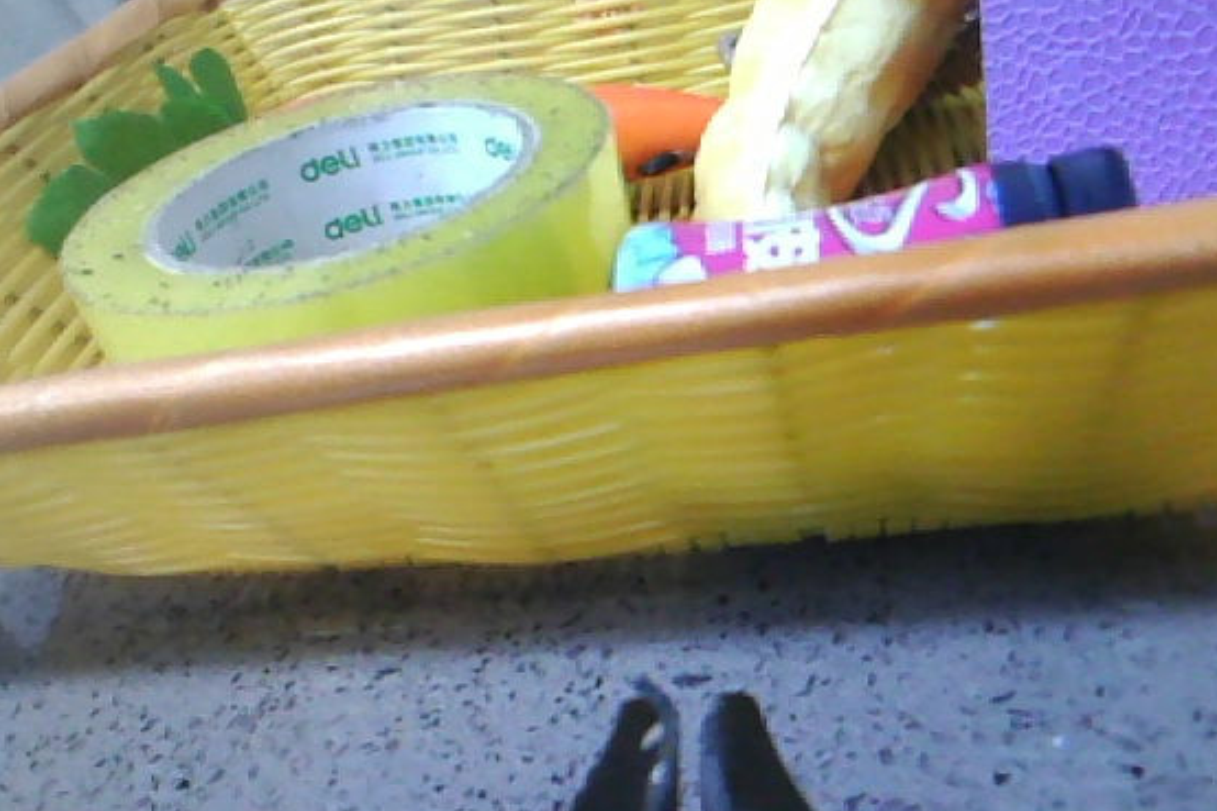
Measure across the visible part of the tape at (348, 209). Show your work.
True size ≈ 11.2 cm
Opposite edges: (59, 254), (619, 168)
Apparent size = sqrt((619 - 59)^2 + (254 - 168)^2) = 567 px
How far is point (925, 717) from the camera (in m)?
0.160
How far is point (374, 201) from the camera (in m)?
0.264
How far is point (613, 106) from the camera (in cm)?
28.6
